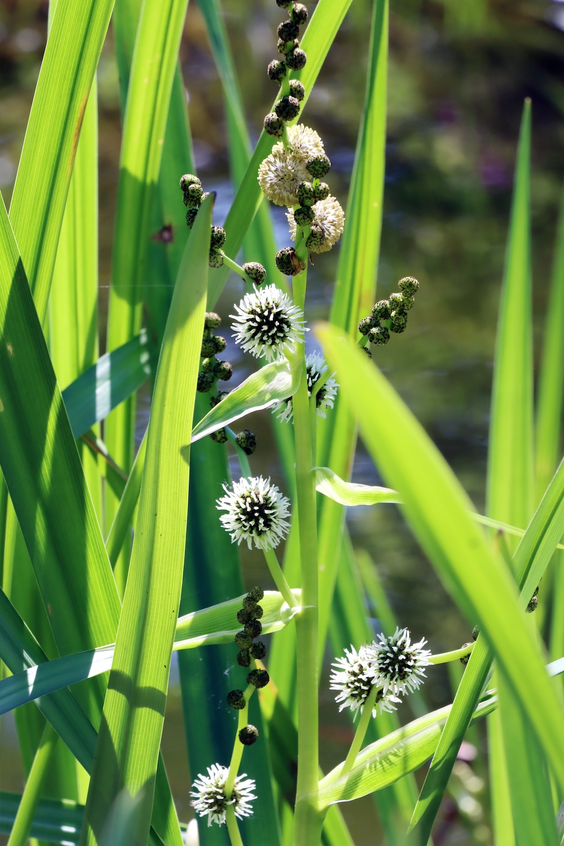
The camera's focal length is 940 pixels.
Tell me if the round spiky flower ball at pixel (267, 322) would slide into a 0.85 centimetres opening without touching the sides. Reply YES or NO.
NO

How wide is the dark green seed cluster at pixel (390, 313), so I know how far to open the claw?
It measures about 1.0 centimetres.

Grasp planning: width of the folded leaf at pixel (251, 397)?
I'd say 0.8 centimetres.

Depth of the folded leaf at pixel (251, 397) from the viewer?
The folded leaf at pixel (251, 397) sits about 23.3 centimetres away.

If you measured the white spiky flower head at pixel (289, 165) with a tape, what would you get along its longest side?
Around 2.1 centimetres long.

What's the 3D distance the green plant stem at pixel (360, 731) to the white spiky flower head at pixel (289, 165)?
It's about 14.9 centimetres.

How far does the camera sit from the white spiky flower head at pixel (289, 165)?
Close to 23.8 centimetres.

